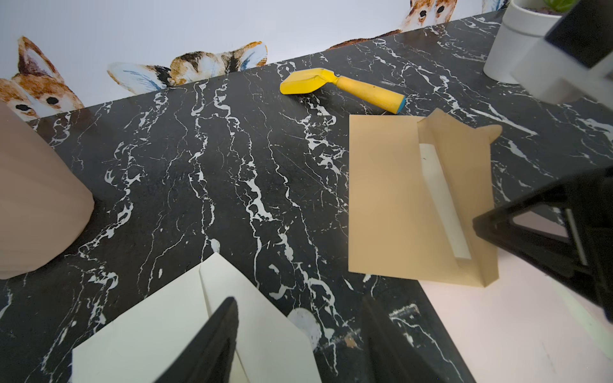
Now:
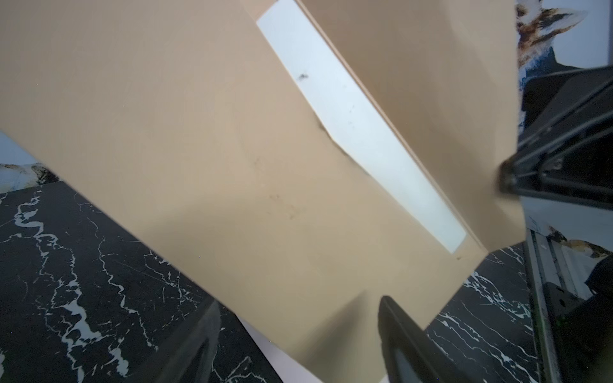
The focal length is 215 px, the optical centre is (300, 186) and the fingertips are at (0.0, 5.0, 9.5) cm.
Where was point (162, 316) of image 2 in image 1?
[322, 219]
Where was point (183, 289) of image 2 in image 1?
[340, 199]
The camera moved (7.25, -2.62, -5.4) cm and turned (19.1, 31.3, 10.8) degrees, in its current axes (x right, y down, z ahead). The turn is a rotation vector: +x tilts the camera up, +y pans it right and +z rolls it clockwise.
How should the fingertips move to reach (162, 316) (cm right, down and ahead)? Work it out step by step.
Match in image 1: (322, 219)
Lens distortion: small
With the camera's turn undone = (322, 219) rotated by (-19.1, -31.3, -10.8) degrees = (208, 315)
Shift in x = 208 - 162 = 46 px
Pixels from centre = 208 - 300 = -92 px
Depth = (focal length · move right - pixels from centre · move ahead) / shift = (215 · 7.25 - (-92) · (-5.4)) / 46 = (1558.75 - 496.8) / 46 = 1061.95 / 46 = 23.1 cm
Right of the camera ≈ -14.8 cm
Down from the camera ≈ 13.2 cm
Offset = (right, down, depth) - fingertips = (-14.8, 13.2, 23.1) - (0.0, 5.0, 9.5) = (-14.8, 8.2, 13.6) cm
If I closed now, would that point be between the fingertips? no
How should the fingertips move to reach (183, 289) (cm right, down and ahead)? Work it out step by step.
Match in image 1: (340, 199)
Lens distortion: small
With the camera's turn undone = (340, 199) rotated by (-19.1, -31.3, -10.8) degrees = (226, 283)
Shift in x = 226 - 183 = 43 px
Pixels from centre = 226 - 300 = -74 px
Depth = (focal length · move right - pixels from centre · move ahead) / shift = (215 · 7.25 - (-74) · (-5.4)) / 43 = (1558.75 - 399.6) / 43 = 1159.15 / 43 = 27.0 cm
Right of the camera ≈ -14.7 cm
Down from the camera ≈ 12.1 cm
Offset = (right, down, depth) - fingertips = (-14.7, 12.1, 27.0) - (0.0, 5.0, 9.5) = (-14.7, 7.1, 17.5) cm
If I closed now, would that point be between the fingertips? no
